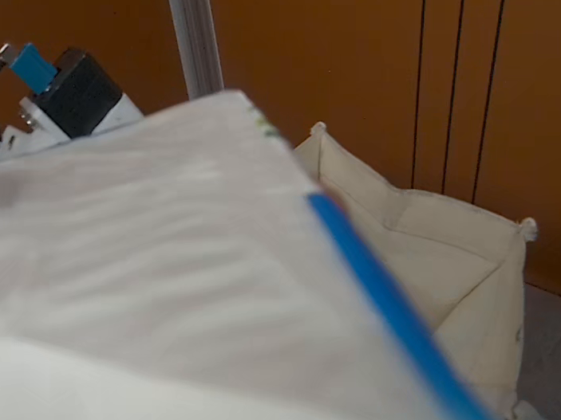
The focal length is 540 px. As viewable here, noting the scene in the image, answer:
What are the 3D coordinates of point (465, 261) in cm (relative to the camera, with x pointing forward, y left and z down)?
(32.4, -9.7, 2.8)

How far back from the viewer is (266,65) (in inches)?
30.76

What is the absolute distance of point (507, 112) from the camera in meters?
0.611

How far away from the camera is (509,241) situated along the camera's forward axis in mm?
318

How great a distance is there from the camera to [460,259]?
32.5cm

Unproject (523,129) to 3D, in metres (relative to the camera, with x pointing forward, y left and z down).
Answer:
(0.611, -0.230, -0.069)

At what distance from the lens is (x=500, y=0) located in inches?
22.11

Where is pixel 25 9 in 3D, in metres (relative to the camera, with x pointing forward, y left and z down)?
(0.625, 0.310, -0.226)

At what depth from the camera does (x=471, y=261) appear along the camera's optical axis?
32.2cm

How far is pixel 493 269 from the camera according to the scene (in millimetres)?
316

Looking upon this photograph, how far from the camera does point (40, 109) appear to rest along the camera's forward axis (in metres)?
0.231

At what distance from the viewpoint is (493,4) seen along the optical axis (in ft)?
1.860
